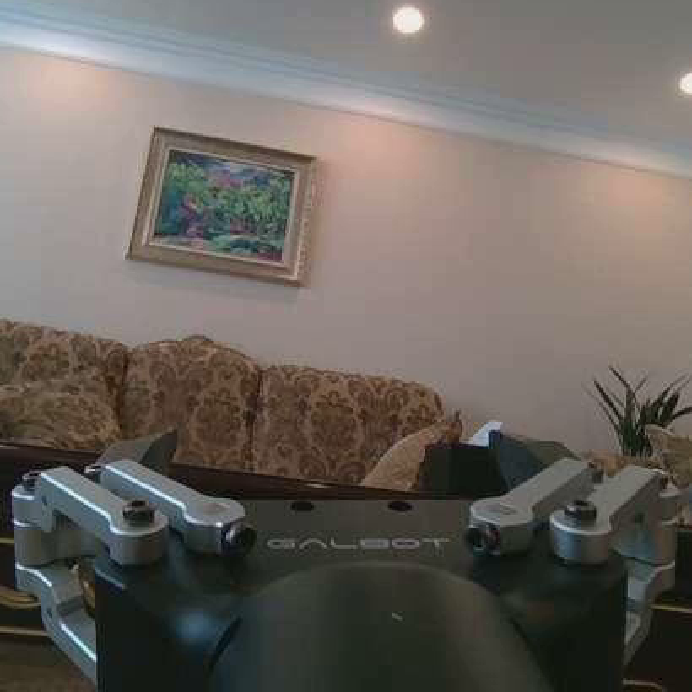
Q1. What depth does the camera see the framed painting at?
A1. 319 centimetres

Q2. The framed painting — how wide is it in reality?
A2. 81 centimetres

